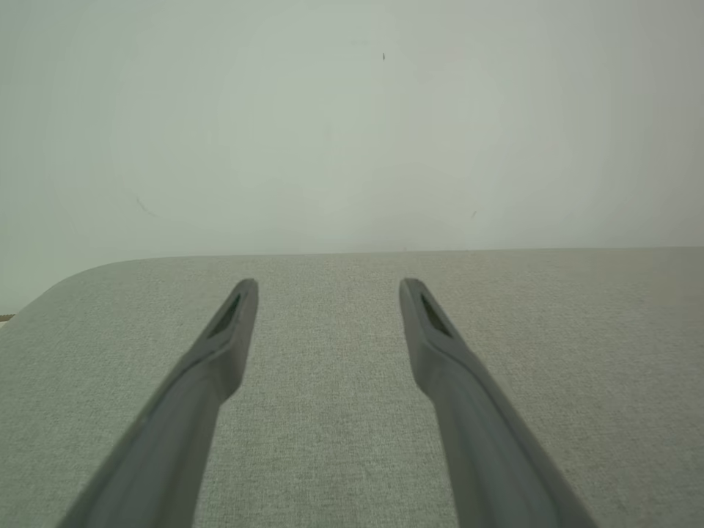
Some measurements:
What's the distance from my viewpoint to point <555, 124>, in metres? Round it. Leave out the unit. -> 0.59
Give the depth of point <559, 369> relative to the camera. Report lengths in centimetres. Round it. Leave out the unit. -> 29
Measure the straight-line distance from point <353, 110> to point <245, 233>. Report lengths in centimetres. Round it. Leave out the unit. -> 27
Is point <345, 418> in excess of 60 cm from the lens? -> No
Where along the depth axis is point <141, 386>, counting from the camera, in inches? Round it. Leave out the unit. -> 10
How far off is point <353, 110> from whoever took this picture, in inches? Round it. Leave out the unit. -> 21
